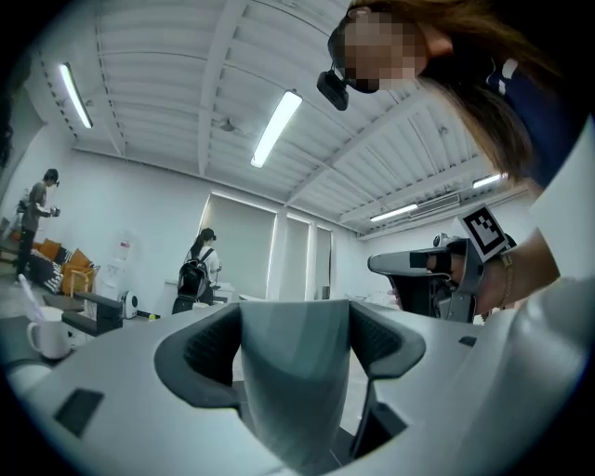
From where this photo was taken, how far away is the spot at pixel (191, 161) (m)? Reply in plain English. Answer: I'd estimate 2.45 meters.
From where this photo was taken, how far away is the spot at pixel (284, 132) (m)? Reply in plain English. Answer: I'd estimate 1.88 meters.
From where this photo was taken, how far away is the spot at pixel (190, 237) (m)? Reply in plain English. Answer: I'd estimate 2.51 meters.
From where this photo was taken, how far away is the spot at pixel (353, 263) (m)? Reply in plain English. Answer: I'd estimate 4.52 meters.
